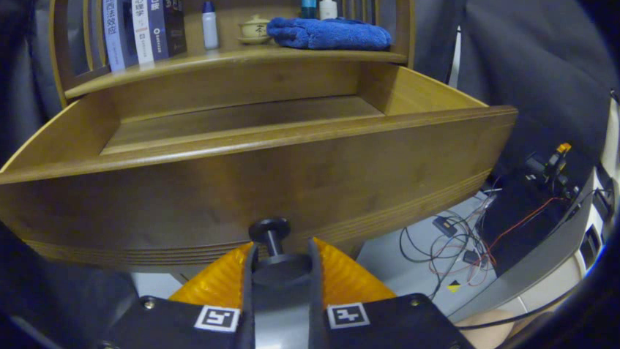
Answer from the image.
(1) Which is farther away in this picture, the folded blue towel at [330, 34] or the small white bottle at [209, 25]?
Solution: Out of the folded blue towel at [330, 34] and the small white bottle at [209, 25], the one further from the camera is the small white bottle.
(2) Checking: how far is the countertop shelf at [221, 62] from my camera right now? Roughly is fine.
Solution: From where the picture was taken, the countertop shelf at [221, 62] is about 25 centimetres away.
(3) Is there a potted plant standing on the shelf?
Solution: No, there is not.
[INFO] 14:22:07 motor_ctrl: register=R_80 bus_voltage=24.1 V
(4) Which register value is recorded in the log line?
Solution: R_80
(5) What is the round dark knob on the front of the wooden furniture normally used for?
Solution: It is normally used as a handle for pulling the drawer open or pushing it closed.
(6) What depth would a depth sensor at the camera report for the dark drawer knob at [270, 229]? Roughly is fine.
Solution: From the look of it, the dark drawer knob at [270, 229] is 15 centimetres from the camera.
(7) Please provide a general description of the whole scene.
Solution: A gripper with orange fingers is positioned at the front of an open, empty wooden drawer. Above the drawer, a shelf holds books, a bottle, a small lidded pot and a folded blue towel. Dark fabric hangs in the background, and loose cables lie at the lower right.
